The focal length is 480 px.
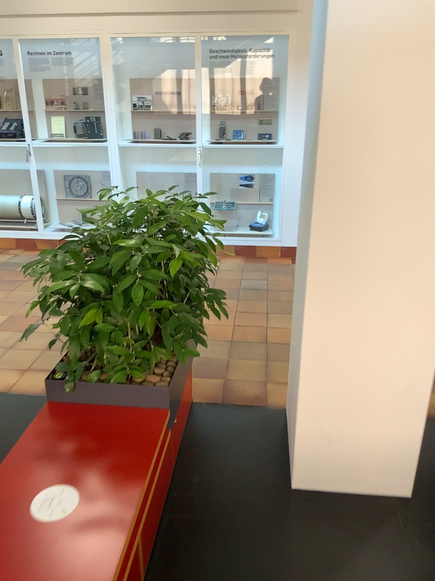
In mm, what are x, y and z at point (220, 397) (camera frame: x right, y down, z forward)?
(18, 639, 2725)

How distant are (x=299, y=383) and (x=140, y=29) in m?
3.94

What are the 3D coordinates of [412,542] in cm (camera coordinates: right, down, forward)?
(75, 99, 184)

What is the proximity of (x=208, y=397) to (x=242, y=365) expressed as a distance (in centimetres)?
39

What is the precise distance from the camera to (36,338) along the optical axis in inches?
131

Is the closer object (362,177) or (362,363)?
(362,177)

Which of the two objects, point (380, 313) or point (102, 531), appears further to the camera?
point (380, 313)

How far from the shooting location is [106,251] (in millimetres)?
1863

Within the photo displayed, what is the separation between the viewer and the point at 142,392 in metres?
1.88

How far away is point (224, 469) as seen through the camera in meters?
2.19

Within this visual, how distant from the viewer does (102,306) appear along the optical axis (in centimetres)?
182

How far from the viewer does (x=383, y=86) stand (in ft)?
4.82

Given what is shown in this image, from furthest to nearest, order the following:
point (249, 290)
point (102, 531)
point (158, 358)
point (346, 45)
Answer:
point (249, 290), point (158, 358), point (346, 45), point (102, 531)

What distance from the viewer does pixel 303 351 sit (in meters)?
1.81

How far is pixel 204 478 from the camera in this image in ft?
6.98

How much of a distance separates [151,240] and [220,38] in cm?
345

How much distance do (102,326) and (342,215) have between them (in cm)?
94

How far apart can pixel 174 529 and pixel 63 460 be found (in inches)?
22.8

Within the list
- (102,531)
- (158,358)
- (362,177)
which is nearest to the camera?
(102,531)

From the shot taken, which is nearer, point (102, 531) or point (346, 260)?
point (102, 531)

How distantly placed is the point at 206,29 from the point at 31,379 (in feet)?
11.2

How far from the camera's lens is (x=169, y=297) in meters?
2.20

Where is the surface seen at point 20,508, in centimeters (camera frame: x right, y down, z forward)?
(-57, 65, 141)
